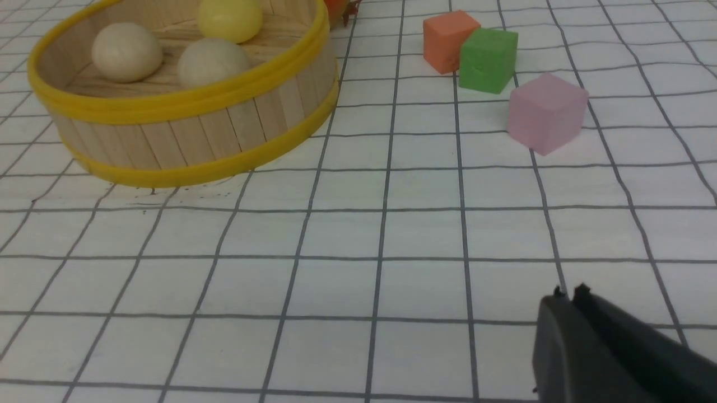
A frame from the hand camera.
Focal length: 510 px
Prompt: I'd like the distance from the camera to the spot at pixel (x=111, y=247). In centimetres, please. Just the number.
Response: 32.4

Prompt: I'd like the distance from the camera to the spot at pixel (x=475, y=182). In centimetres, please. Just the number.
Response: 33.0

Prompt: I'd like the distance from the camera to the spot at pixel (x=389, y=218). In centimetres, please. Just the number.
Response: 31.3

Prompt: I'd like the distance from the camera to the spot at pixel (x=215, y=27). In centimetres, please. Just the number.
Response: 42.8

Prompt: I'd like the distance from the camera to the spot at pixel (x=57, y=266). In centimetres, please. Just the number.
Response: 32.0

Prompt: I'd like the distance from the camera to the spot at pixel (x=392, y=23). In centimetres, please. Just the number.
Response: 50.7

